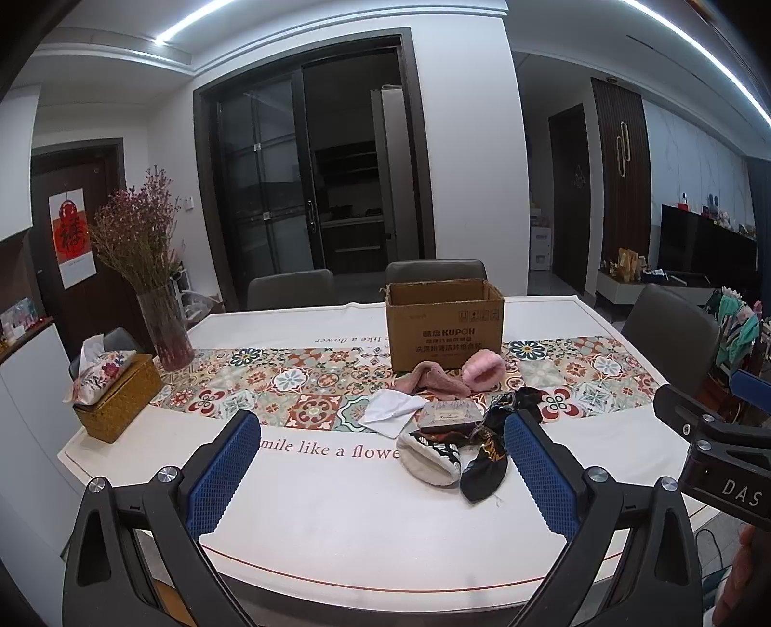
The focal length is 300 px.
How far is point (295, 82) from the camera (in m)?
1.365
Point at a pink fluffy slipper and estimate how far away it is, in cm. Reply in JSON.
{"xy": [485, 369], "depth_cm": 51.2}
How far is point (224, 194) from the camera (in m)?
1.752
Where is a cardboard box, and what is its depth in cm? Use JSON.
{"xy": [437, 320], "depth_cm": 55.4}
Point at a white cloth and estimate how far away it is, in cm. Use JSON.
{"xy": [389, 410], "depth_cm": 50.0}
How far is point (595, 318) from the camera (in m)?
0.730
